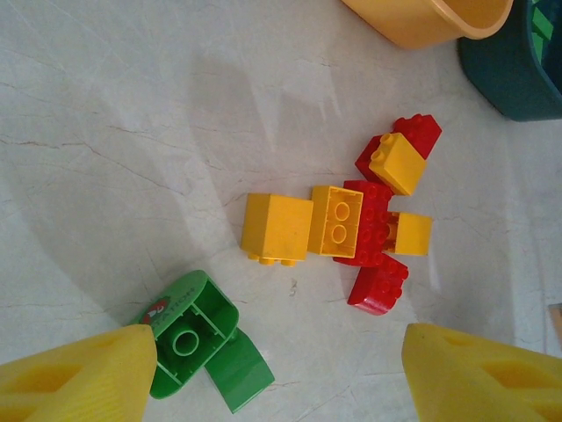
> Do I correct left or right to get aligned with the yellow brick at [335, 226]? Return JSON.
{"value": "right"}
> how far in front of the tool tip is the yellow brick at [335, 226], along the approach
Use centimeters. Return JSON.
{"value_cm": 14.4}
